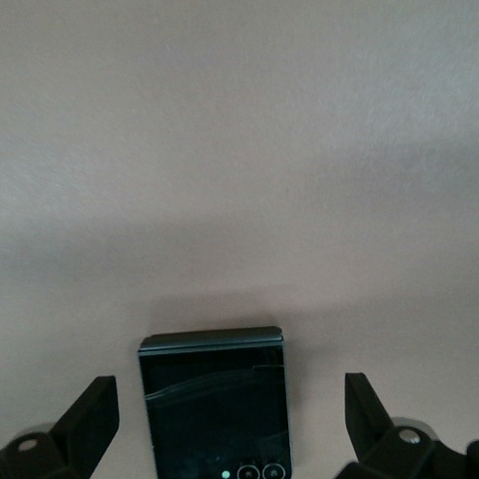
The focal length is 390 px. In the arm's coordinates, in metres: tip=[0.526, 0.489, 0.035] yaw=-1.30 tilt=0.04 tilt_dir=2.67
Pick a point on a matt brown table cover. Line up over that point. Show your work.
Matt brown table cover: at (254, 150)
Where the gripper would land: (234, 366)
Offset right in the picture ≈ 0.011 m
Offset up in the picture ≈ 0.100 m
Picture right, in the arm's axes = (cos(yaw), sin(yaw)) = (cos(-1.30), sin(-1.30)) = (0.267, -0.964)
Picture up, in the arm's axes = (-sin(yaw), cos(yaw)) = (0.964, 0.267)
Move = offset right × picture right + offset up × picture up = 0.011 × (0.267, -0.964) + 0.100 × (0.964, 0.267) = (0.099, 0.016) m
Goal = tip + move = (0.526, 0.489) + (0.099, 0.016) = (0.625, 0.505) m
Distance to move = √(0.099² + 0.016²) = 0.100 m
Already lined up (within 0.02 m)? 0.100 ≥ 0.02, so no
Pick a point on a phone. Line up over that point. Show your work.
Phone: at (216, 404)
Where the gripper would land: (234, 366)
Offset right in the picture ≈ -0.008 m
Offset up in the picture ≈ -0.018 m
Picture right, in the arm's axes = (cos(yaw), sin(yaw)) = (cos(-1.30), sin(-1.30)) = (0.267, -0.964)
Picture up, in the arm's axes = (-sin(yaw), cos(yaw)) = (0.964, 0.267)
Move = offset right × picture right + offset up × picture up = -0.008 × (0.267, -0.964) + (-0.018) × (0.964, 0.267) = (-0.019, 0.003) m
Goal = tip + move = (0.526, 0.489) + (-0.019, 0.003) = (0.507, 0.492) m
Distance to move = √((-0.019)² + 0.003²) = 0.019 m
Already lined up (within 0.02 m)? 0.019 < 0.02, so yes
